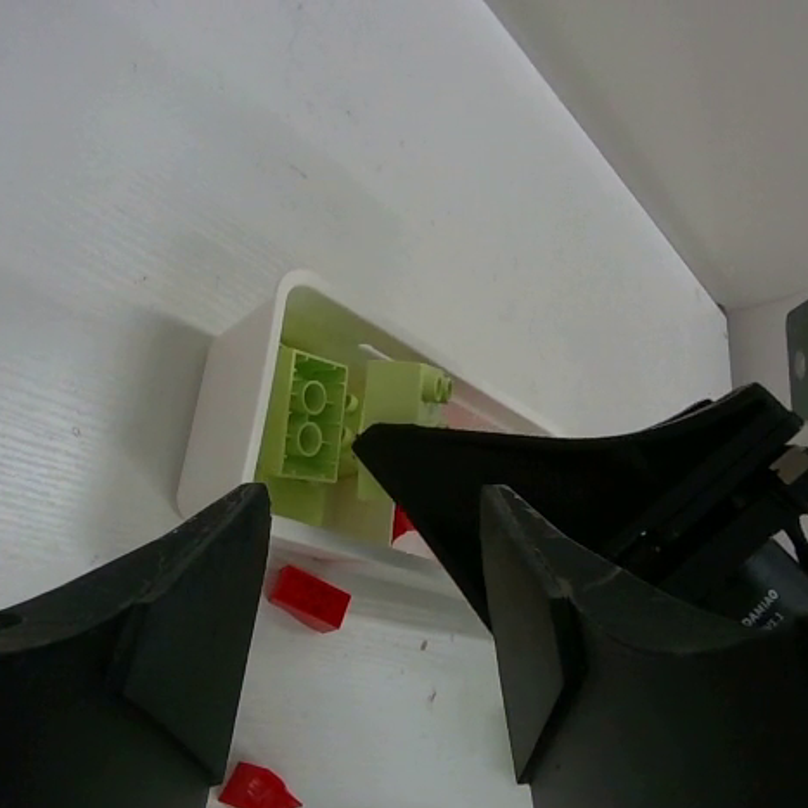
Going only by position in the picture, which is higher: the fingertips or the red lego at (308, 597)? the fingertips
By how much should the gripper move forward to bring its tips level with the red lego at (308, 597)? 1.7 in
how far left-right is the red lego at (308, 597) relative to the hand left: 1.5 in
